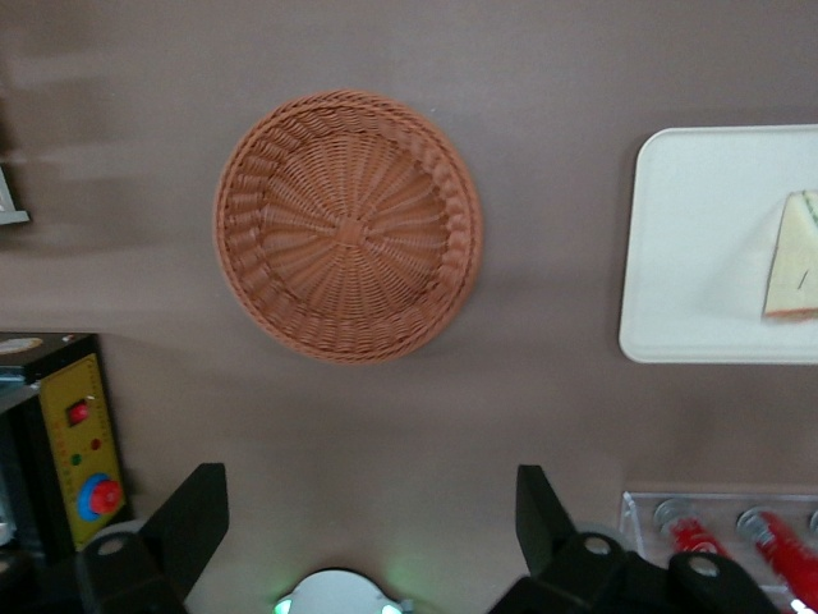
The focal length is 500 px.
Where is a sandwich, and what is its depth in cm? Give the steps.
Location: (791, 260)
Edges: (790, 195), (790, 320)
Size in the image = 320 - 195 = 125 px
True size ~ 14.4 cm
Depth = focal length * true size / size in the image = 500 * 14.4 / 125 = 57.6 cm
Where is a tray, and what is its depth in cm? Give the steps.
Location: (695, 256)
Edges: (718, 128), (718, 362)
Size in the image = 362 - 128 = 234 px
True size ~ 26.8 cm
Depth = focal length * true size / size in the image = 500 * 26.8 / 234 = 57.3 cm
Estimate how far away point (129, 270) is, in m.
0.621
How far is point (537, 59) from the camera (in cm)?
52.2
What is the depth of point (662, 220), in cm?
55.4
